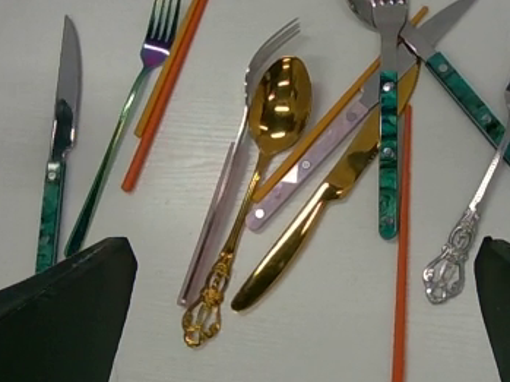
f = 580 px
I need to center on the teal-handled fork at (387, 100). Shift left or right? Tell me briefly.
From what I can see, right.
I need to center on the ornate silver fork at (494, 160). Shift left or right? Tell me briefly.
From what I can see, right.
I need to center on the teal-handled knife at (56, 160). Shift left or right? Tell me briefly.
From what I can see, left.
I need to center on the iridescent fork at (114, 138). Shift left or right? Tell me briefly.
From what I can see, left.
I need to center on the gold spoon. Shift left or right? Tell me briefly.
From what I can see, left.
how far forward must the claw go to be level with the gold knife at (306, 215)
Tell me briefly.
14.7 cm forward.
